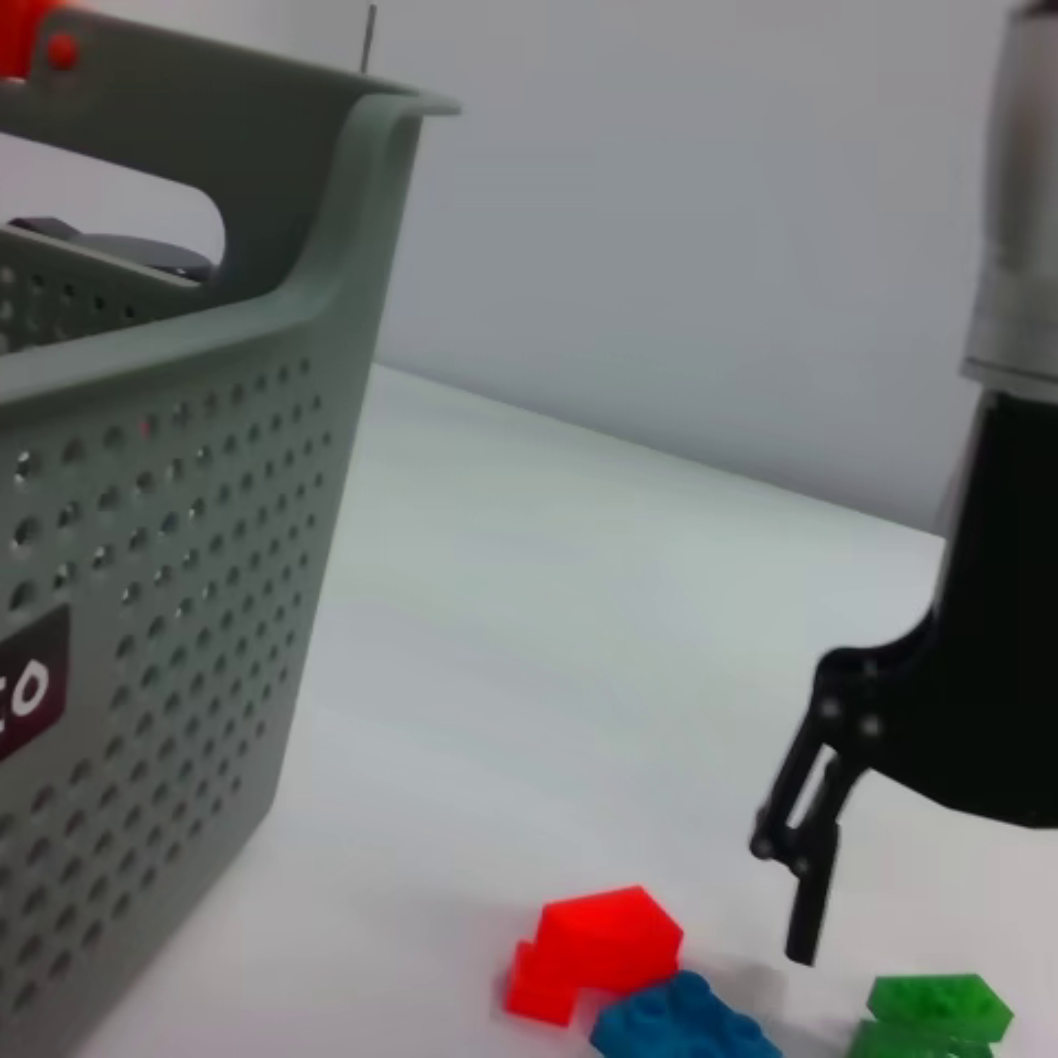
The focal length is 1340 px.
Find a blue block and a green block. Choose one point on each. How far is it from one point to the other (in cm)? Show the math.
Blue block: pixel (677, 1019), depth: about 31.2 cm
Green block: pixel (962, 1008), depth: about 33.5 cm
Offset across the image: about 7.4 cm
Depth offset = 33.5 - 31.2 = 2.3 cm
Distance = sqrt(offset across the image^2 + depth offset^2) = sqrt(7.4^2 + 2.3^2) = 7.7 cm
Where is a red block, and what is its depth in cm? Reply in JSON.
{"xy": [613, 942], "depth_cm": 32.8}
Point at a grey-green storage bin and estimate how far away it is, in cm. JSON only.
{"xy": [36, 563], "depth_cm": 19.9}
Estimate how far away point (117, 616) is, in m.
0.227
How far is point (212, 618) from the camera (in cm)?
26.6
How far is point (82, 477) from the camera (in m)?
0.204
